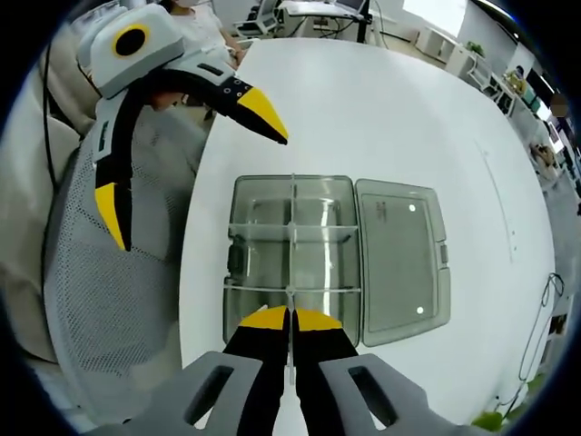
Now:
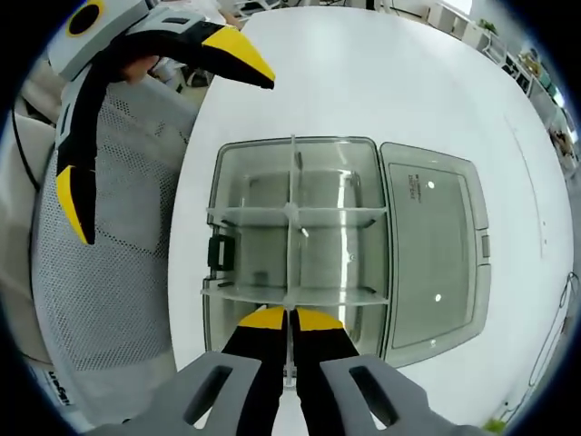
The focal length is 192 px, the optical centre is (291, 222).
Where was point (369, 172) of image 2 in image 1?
[346, 200]
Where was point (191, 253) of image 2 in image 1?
[201, 261]
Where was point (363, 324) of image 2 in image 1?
[345, 316]
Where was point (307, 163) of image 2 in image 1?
[300, 193]
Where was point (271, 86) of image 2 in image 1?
[285, 143]
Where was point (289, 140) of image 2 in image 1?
[290, 177]
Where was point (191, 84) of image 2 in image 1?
[186, 102]
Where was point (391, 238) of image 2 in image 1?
[362, 247]
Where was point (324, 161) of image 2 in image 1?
[313, 192]
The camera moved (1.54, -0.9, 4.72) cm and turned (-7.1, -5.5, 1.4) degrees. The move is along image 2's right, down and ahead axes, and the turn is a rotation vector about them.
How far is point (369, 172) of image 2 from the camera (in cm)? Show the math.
Same point in image 1: (346, 200)
Lens distortion: too large to triangulate
Depth by eye ≈ 13.8 cm
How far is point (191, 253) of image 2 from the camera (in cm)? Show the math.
Same point in image 1: (201, 261)
Lens distortion: too large to triangulate
Depth by eye ≈ 16.9 cm
